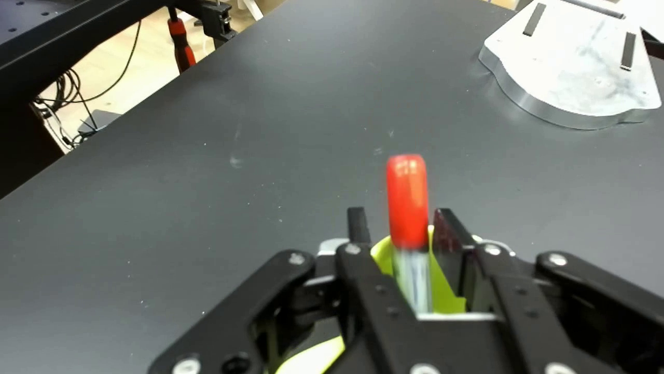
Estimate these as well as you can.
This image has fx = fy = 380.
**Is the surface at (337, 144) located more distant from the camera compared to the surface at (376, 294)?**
yes

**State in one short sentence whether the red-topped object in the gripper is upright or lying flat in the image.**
It appears upright in the image, with its red end at the top.

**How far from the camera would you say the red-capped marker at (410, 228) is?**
0.161 meters

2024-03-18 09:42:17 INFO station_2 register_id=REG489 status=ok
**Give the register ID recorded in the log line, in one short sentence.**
The register ID is REG489.

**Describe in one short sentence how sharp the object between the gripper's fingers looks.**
It looks somewhat blurry and out of focus.

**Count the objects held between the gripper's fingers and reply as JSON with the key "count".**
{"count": 1}

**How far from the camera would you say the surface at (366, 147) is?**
0.353 meters

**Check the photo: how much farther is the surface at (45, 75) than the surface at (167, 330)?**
0.094 meters

